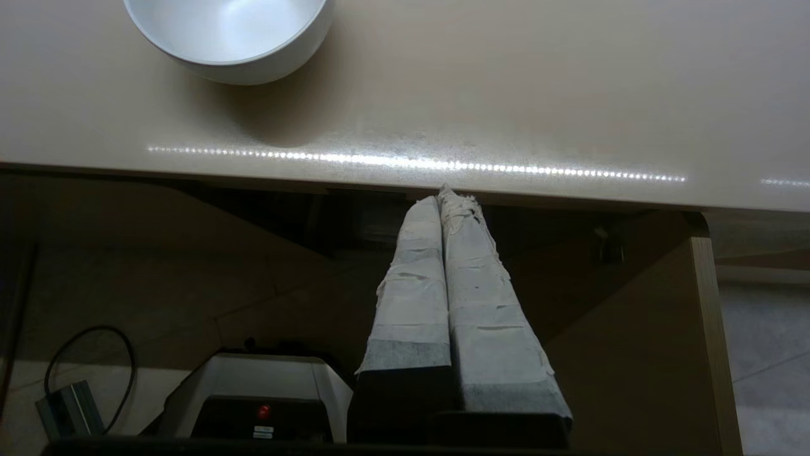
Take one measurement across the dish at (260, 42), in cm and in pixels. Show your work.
Actual span ≈ 9.1 cm
Opposite edges: (150, 42), (322, 42)
Span in pixels = 322 - 150 = 172 px
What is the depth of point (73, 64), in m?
0.274
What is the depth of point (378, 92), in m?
0.274
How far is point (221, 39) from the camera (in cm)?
25.9
